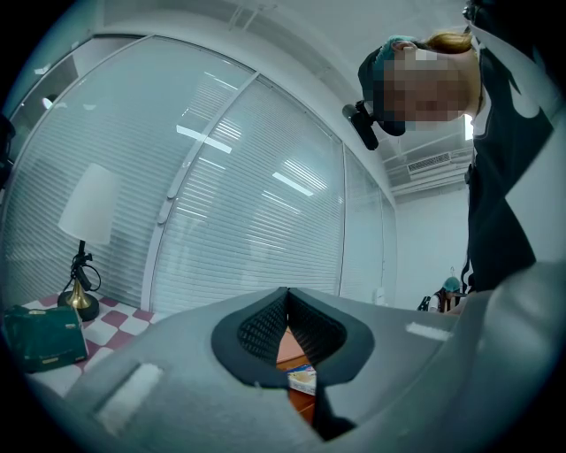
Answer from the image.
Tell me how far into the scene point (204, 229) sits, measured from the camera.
486 mm
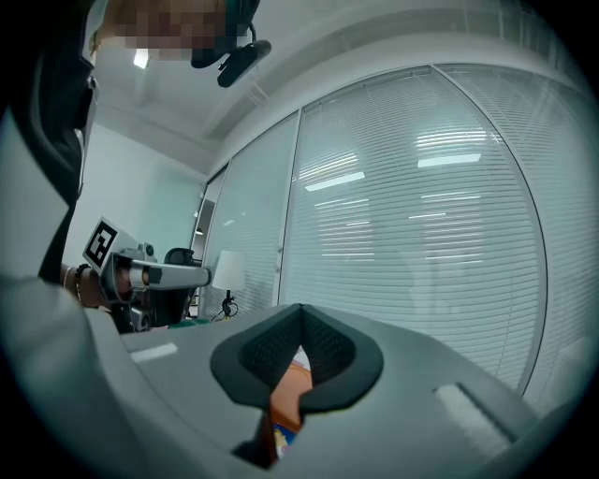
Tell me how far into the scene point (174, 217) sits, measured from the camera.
1735 mm
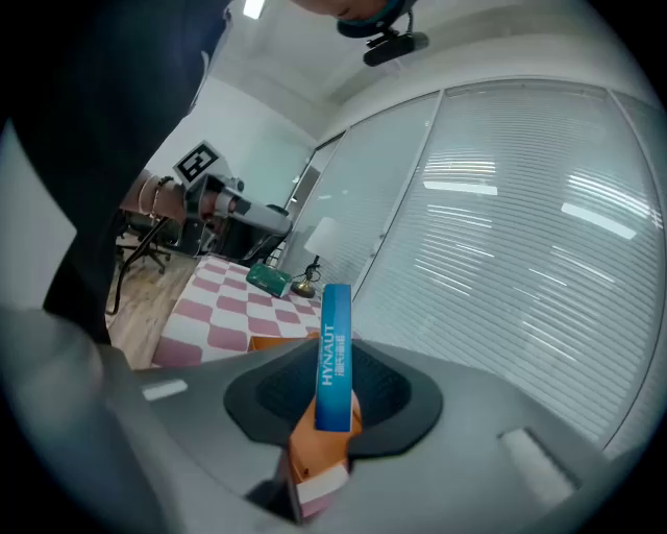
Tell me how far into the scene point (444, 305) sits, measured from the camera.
441 mm
